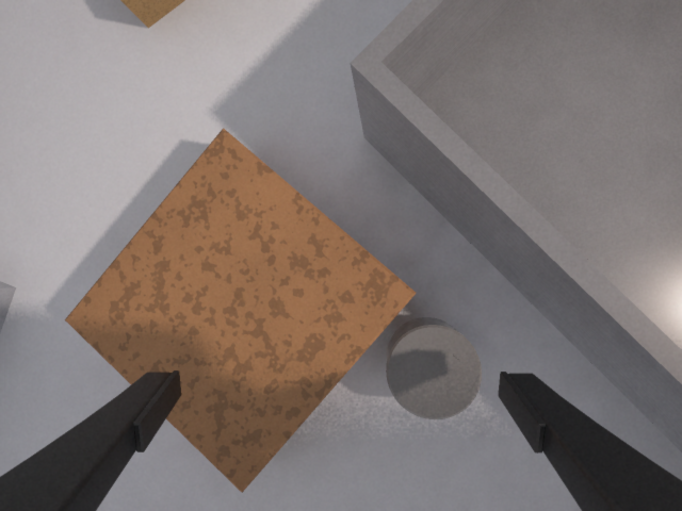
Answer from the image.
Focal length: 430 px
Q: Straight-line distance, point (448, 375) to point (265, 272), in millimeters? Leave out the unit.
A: 65
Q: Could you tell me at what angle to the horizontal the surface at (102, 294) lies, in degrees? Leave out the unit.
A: 0
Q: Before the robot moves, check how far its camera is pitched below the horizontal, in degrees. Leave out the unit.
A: 83
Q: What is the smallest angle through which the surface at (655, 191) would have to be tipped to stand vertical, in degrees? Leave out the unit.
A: 90
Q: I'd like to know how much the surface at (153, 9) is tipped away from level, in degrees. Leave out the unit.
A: 90
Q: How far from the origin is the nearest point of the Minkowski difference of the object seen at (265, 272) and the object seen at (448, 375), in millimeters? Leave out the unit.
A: 5
